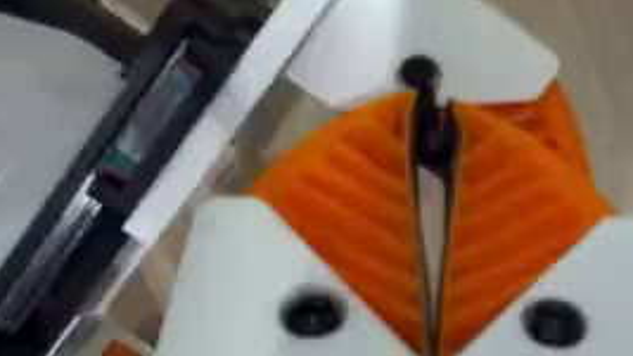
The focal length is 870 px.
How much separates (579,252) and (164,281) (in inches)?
12.47

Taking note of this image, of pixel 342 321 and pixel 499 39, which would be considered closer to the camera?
pixel 342 321

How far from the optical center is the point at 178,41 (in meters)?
0.19

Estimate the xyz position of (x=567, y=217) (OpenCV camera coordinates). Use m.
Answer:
(0.048, 0.008, 0.163)

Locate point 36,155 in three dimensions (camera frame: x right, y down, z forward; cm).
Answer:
(-6.1, -0.5, 20.0)

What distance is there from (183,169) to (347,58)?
0.142 ft

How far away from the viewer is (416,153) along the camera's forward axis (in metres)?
0.18

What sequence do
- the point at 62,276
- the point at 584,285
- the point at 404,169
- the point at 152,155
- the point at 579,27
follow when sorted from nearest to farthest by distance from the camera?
the point at 584,285
the point at 404,169
the point at 152,155
the point at 62,276
the point at 579,27

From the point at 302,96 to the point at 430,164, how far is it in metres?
0.21

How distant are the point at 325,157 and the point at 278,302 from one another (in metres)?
0.04

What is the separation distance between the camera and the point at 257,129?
39.9cm

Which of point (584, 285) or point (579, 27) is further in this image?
point (579, 27)

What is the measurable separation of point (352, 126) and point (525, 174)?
0.04 m

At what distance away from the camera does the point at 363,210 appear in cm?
16.8

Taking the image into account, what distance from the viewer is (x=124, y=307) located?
0.45 m

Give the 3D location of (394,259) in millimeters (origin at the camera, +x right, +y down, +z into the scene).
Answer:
(14, 15, 159)

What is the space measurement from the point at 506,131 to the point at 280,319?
67 mm

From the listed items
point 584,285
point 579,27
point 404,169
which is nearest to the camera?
point 584,285

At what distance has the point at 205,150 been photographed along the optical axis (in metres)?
0.19

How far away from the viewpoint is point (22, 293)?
215 mm

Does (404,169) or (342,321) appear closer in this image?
(342,321)

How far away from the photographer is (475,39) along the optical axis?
7.80 inches

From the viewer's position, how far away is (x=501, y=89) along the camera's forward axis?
0.678ft
